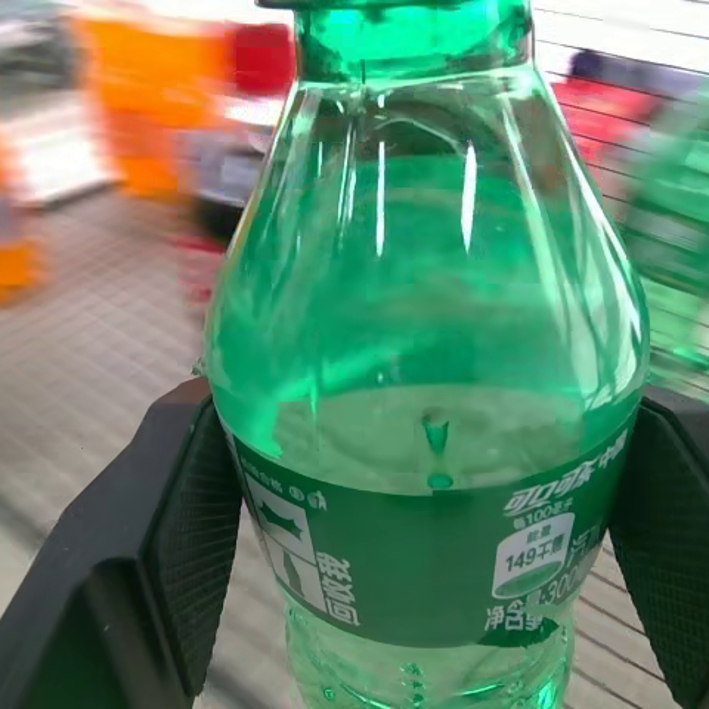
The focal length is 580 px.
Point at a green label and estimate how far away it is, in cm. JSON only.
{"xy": [435, 562], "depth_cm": 6.8}
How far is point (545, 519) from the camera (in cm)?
6.7
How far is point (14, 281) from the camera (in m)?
0.322
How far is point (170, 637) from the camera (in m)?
0.063
